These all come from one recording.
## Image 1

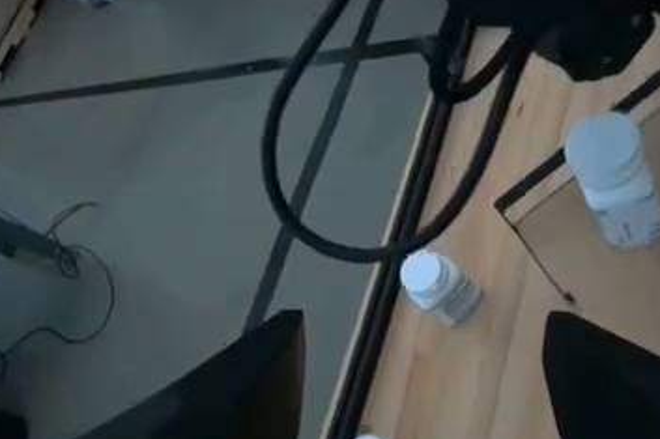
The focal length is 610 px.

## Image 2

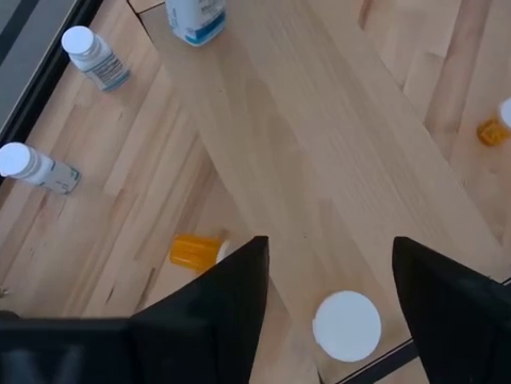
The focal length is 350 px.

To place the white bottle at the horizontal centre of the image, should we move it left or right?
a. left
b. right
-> b. right
